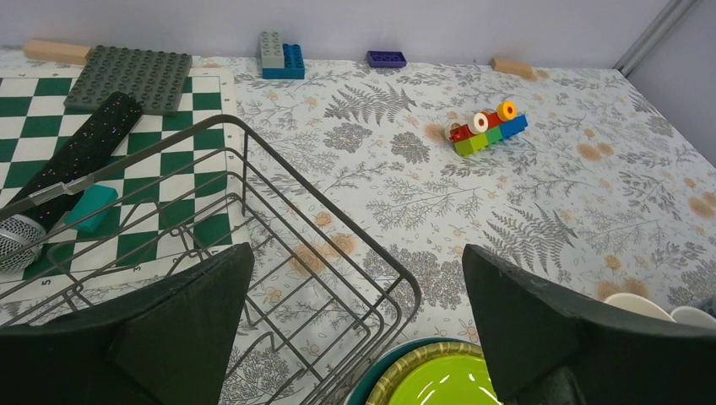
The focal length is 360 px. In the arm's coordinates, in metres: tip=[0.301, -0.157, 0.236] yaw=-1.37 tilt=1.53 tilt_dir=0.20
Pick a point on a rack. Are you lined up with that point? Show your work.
Rack: at (334, 308)
Where the gripper would land, going straight down: (311, 377)
Offset right in the picture ≈ 0.017 m
Offset up in the picture ≈ 0.066 m
Picture right, in the arm's axes = (cos(yaw), sin(yaw)) = (cos(-1.37), sin(-1.37)) = (0.199, -0.980)
Picture up, in the arm's axes = (-sin(yaw), cos(yaw)) = (0.980, 0.199)
Move = offset right × picture right + offset up × picture up = 0.017 × (0.199, -0.980) + 0.066 × (0.980, 0.199) = (0.068, -0.004) m
New position = tip + move = (0.301, -0.157) + (0.068, -0.004) = (0.369, -0.161) m
Length of the move = √(0.068² + (-0.004)²) = 0.068 m
Lined up (within 0.02 m)? 0.068 ≥ 0.02, so no
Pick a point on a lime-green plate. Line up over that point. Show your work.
Lime-green plate: at (448, 381)
Where the gripper would land, going straight down: (311, 377)
Offset right in the picture ≈ 0.110 m
Offset up in the picture ≈ -0.008 m
Picture right, in the arm's axes = (cos(yaw), sin(yaw)) = (cos(-1.37), sin(-1.37)) = (0.199, -0.980)
Picture up, in the arm's axes = (-sin(yaw), cos(yaw)) = (0.980, 0.199)
Move = offset right × picture right + offset up × picture up = 0.110 × (0.199, -0.980) + (-0.008) × (0.980, 0.199) = (0.014, -0.109) m
New position = tip + move = (0.301, -0.157) + (0.014, -0.109) = (0.315, -0.266) m
Length of the move = √(0.014² + (-0.109)²) = 0.110 m
Lined up before moving (within 0.02 m)? 0.110 ≥ 0.02, so no
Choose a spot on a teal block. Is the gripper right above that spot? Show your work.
Teal block: at (100, 194)
Where the gripper would land, going straight down: (311, 377)
Offset right in the picture ≈ -0.235 m
Offset up in the picture ≈ 0.162 m
Picture right, in the arm's axes = (cos(yaw), sin(yaw)) = (cos(-1.37), sin(-1.37)) = (0.199, -0.980)
Picture up, in the arm's axes = (-sin(yaw), cos(yaw)) = (0.980, 0.199)
Move = offset right × picture right + offset up × picture up = -0.235 × (0.199, -0.980) + 0.162 × (0.980, 0.199) = (0.112, 0.263) m
New position = tip + move = (0.301, -0.157) + (0.112, 0.263) = (0.413, 0.106) m
Length of the move = √(0.112² + 0.263²) = 0.286 m
Lined up (within 0.02 m)? 0.286 ≥ 0.02, so no
